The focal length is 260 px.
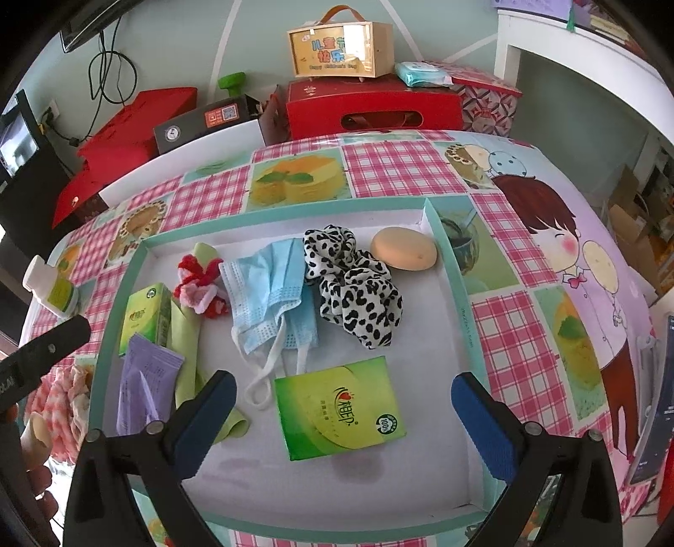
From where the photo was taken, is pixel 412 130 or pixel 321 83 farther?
pixel 321 83

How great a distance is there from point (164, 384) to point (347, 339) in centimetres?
12.6

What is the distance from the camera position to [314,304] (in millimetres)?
177

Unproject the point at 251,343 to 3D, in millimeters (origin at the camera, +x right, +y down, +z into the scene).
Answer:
(-56, 29, 152)

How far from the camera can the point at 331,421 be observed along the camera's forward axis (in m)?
0.118

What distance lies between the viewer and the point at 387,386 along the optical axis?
12.6 cm

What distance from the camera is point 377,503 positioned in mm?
113

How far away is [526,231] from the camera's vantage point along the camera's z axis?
0.204 metres

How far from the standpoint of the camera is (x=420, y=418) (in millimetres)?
137

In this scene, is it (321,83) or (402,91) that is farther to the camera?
(321,83)

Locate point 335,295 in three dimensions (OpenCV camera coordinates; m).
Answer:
(-0.003, -0.001, 0.134)

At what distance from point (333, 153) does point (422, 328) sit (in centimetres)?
24.1

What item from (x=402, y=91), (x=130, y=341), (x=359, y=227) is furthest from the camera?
(x=402, y=91)

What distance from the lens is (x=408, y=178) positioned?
25.1 cm

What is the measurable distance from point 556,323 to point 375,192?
0.205m

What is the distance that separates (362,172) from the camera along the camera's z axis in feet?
0.865

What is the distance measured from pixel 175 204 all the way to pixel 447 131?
0.411 m
